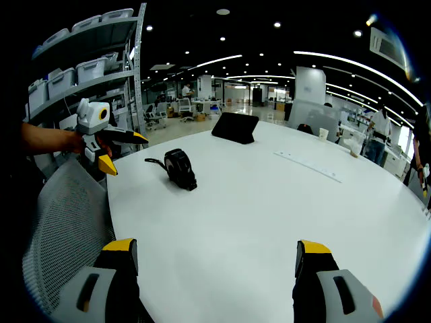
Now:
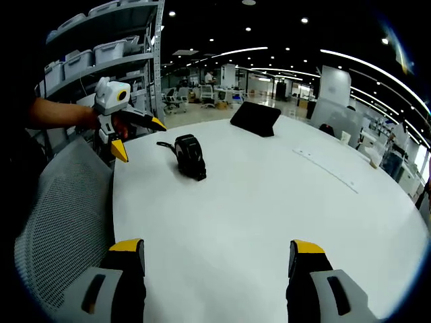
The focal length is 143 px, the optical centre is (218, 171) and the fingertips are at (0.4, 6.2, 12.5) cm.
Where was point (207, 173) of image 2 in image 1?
[197, 183]
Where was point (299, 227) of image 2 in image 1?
[291, 227]
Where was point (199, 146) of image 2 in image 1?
[188, 158]
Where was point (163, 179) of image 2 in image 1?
[155, 193]
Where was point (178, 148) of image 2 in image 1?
[168, 162]
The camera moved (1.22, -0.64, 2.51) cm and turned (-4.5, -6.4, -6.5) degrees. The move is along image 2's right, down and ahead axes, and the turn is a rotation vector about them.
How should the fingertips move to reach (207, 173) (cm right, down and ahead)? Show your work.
Same point in image 1: (197, 183)
Lens distortion: small
With the camera's turn undone = (197, 183) rotated by (4.5, 6.4, 6.5) degrees = (213, 170)
Shift in x = 213 - 207 = 6 px, too small to triangulate
Depth by eye: about 34.1 cm
Right of the camera = (x - centre x) * depth / focal length = (207 - 218) * 34.1 / 143 = -2.6 cm
Down from the camera = (y - centre y) * depth / focal length = (173 - 171) * 34.1 / 143 = 0.5 cm
From the fingertips = (right, down, depth) - fingertips = (-2.6, 0.5, 34.1) - (0.4, 6.2, 12.5) = (-3.0, -5.7, 21.6) cm
Between the fingers? no
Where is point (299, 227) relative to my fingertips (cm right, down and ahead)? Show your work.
Same point in image 1: (291, 227)
Lens distortion: too large to triangulate
Depth by eye: about 21.2 cm
Right of the camera: about 14.5 cm
Down from the camera: about 10.1 cm
From the fingertips = (right, down, depth) - fingertips = (14.5, 10.1, 21.2) - (0.4, 6.2, 12.5) = (14.1, 3.9, 8.7) cm
Between the fingers? no
